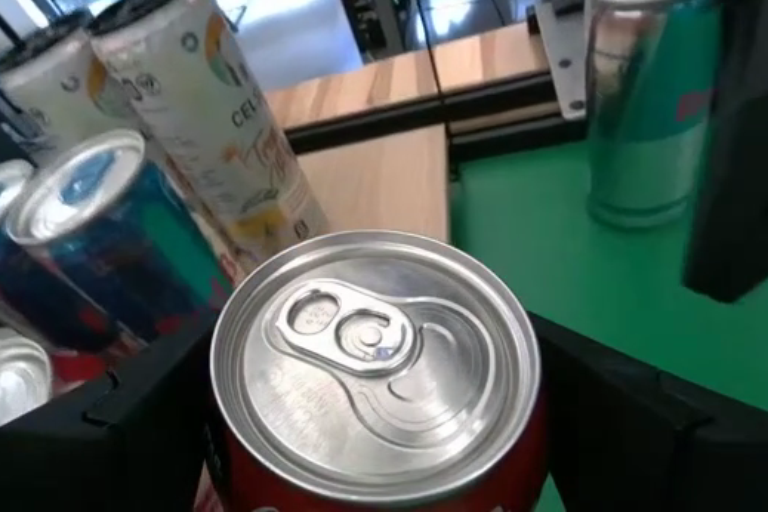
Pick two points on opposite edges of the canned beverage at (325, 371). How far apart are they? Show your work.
Actual size: about 5.5 cm
Opposite edges: (210, 371), (540, 371)
Size in the image = 540 - 210 = 330 px
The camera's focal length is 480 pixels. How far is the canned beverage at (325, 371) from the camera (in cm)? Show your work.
Depth = focal length * actual size / size in the image = 480 * 5.5 / 330 = 8.0 cm
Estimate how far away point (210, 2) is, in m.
0.192
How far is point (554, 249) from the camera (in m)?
0.280
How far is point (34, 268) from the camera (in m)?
0.158
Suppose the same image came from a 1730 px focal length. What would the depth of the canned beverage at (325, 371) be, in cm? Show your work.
Depth = focal length * actual size / size in the image = 1730 * 5.5 / 330 = 28.8 cm
